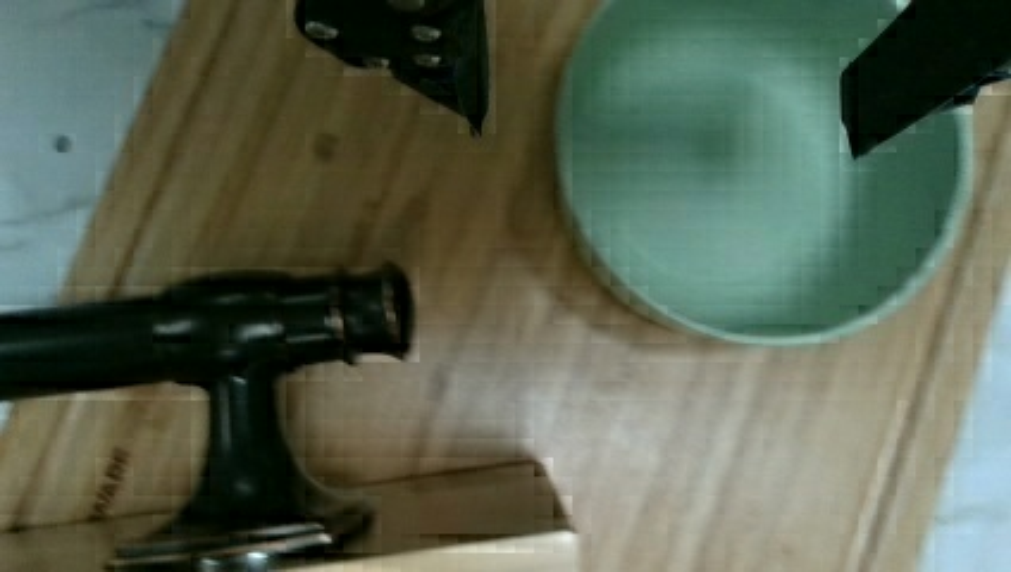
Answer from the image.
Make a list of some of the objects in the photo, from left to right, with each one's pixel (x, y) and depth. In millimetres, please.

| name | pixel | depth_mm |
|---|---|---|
| black metal pepper mill | [232, 337] | 175 |
| wooden block | [509, 518] | 166 |
| green bowl | [709, 177] | 255 |

